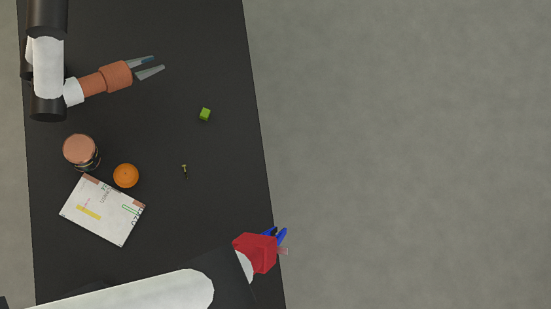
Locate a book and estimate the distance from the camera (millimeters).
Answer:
[102, 210], 1527 millimeters

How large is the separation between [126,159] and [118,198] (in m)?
0.105

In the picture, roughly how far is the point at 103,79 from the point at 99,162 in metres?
0.224

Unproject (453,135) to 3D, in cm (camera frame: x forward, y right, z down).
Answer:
(244.2, 68.8, -7.4)

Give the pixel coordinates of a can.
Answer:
(81,152)

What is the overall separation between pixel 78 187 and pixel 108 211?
9.4cm

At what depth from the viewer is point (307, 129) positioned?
7.753 feet

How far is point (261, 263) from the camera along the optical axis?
3.913 feet

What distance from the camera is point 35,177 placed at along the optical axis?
1533 millimetres

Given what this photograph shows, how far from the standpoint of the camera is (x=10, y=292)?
2090 millimetres

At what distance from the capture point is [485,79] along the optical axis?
2515mm

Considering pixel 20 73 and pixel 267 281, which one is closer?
pixel 20 73

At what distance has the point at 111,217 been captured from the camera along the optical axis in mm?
1526

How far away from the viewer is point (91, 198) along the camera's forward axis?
5.018 ft

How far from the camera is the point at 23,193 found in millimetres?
2166

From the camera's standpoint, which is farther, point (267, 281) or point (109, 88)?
point (267, 281)

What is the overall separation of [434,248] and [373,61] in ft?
2.468

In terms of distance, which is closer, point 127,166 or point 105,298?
point 105,298

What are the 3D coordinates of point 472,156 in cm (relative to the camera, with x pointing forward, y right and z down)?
(243.5, 75.9, 0.8)
